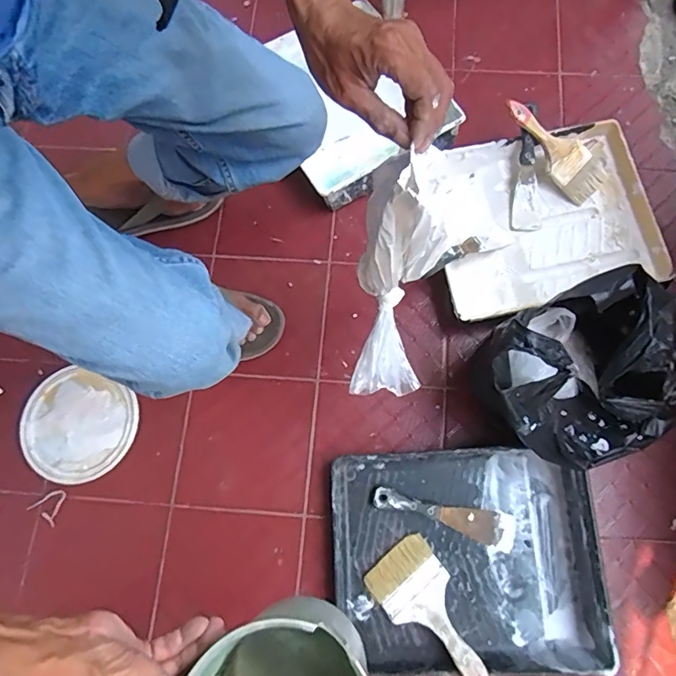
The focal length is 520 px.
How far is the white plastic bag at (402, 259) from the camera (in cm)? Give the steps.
Opposite edges: (432, 147), (394, 394)
True size ≈ 24.4 cm
Apparent size = √((432 − 394)² + (394 − 147)²) = 250 px
Depth = focal length × true size / apparent size = 520 × 24.4 / 250 = 50.8 cm
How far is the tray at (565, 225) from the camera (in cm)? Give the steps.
Opposite edges: (444, 272), (659, 227)
True size ≈ 36.7 cm
Apparent size = √((659 − 444)² + (272 − 227)²) = 220 px
Depth = focal length × true size / apparent size = 520 × 36.7 / 220 = 86.7 cm
